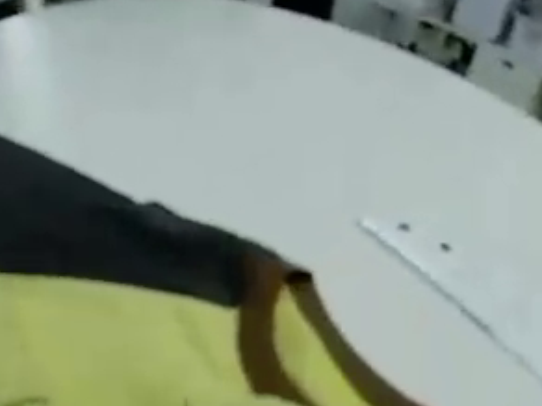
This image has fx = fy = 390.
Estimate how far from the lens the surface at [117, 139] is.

0.35 metres

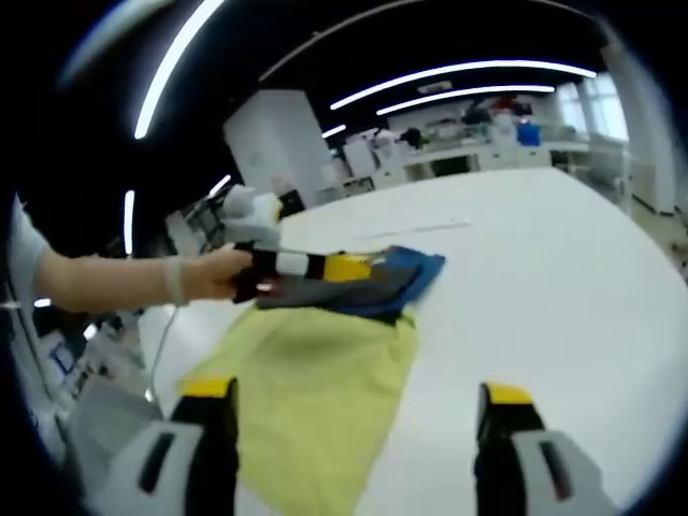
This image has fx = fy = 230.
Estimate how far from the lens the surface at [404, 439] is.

0.14 metres

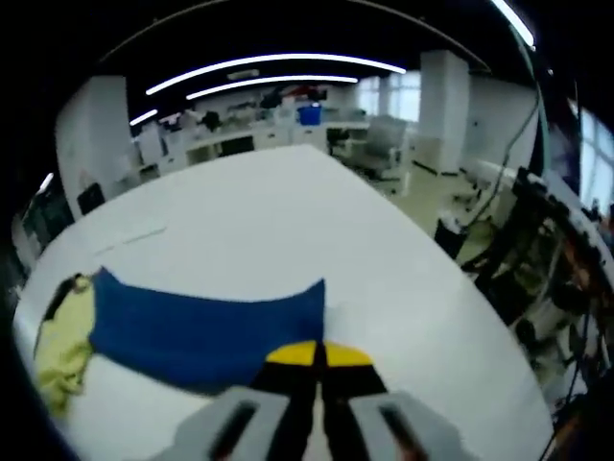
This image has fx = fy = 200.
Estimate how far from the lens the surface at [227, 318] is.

0.17 metres

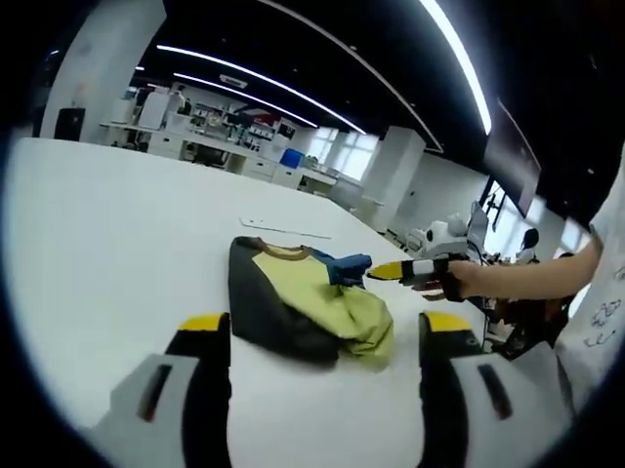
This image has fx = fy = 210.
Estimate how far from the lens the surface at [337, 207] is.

1.29 metres

